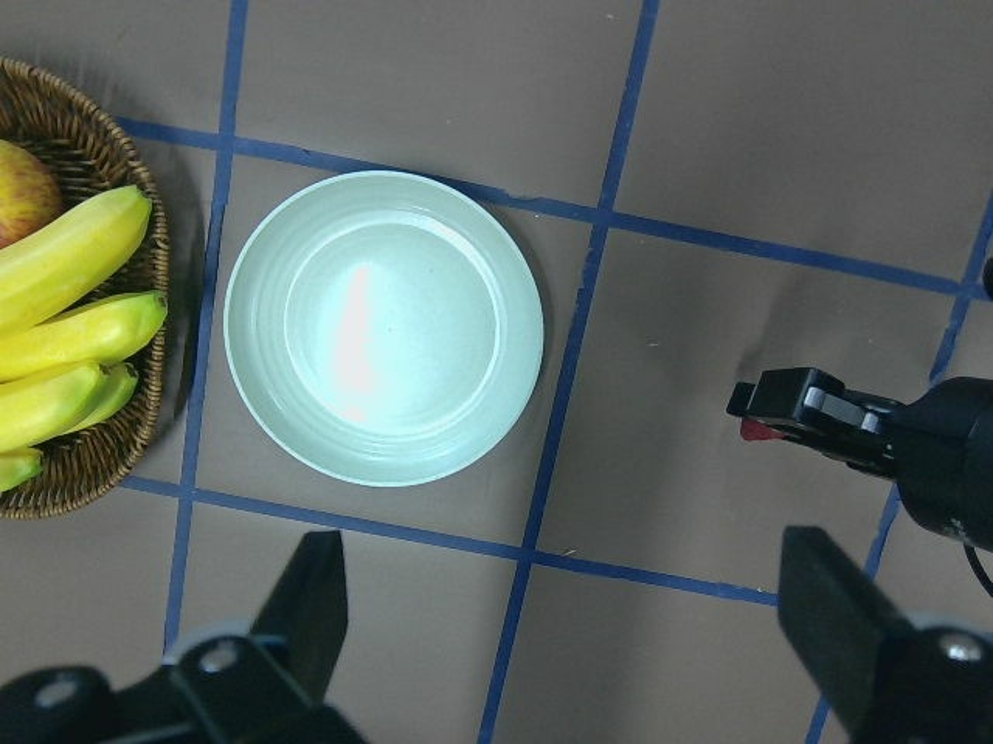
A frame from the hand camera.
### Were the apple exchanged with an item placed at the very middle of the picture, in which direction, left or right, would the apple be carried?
right

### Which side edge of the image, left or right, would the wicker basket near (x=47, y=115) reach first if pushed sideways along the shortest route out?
left

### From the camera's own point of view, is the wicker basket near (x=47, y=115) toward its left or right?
left

